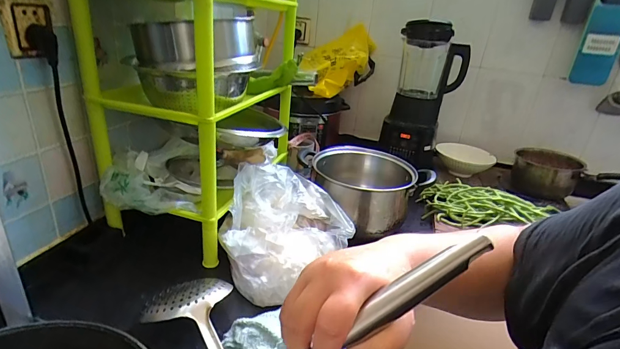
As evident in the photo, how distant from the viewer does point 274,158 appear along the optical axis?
3.137 feet

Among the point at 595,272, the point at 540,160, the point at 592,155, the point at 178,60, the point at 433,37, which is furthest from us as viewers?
the point at 592,155

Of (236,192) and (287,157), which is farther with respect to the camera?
(287,157)

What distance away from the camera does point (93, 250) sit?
68.9 cm

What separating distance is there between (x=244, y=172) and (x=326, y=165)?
31.0 cm

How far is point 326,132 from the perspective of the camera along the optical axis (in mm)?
1402

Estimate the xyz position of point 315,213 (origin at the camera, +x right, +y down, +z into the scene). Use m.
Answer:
(0.011, 0.078, 0.690)

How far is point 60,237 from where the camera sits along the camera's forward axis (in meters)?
0.68

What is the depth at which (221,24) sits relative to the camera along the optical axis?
640 millimetres

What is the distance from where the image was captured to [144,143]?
3.064 feet

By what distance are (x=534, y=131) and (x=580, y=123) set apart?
5.30 inches

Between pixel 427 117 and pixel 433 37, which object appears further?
pixel 427 117

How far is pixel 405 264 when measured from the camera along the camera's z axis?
282mm

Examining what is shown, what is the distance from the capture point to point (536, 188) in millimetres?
1046

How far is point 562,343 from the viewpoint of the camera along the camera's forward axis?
8.21 inches

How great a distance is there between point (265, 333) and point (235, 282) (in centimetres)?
15.1

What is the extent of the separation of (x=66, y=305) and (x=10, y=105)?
339 mm

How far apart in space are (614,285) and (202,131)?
557 millimetres

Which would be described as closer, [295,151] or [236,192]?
[236,192]

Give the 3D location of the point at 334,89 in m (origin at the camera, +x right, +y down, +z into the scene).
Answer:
(0.081, -0.284, 1.177)

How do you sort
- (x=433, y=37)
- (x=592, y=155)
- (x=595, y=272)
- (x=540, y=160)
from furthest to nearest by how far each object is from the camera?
(x=592, y=155) → (x=540, y=160) → (x=433, y=37) → (x=595, y=272)

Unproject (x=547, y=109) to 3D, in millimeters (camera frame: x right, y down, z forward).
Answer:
(823, -226, 1215)

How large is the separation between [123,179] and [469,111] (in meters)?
1.07
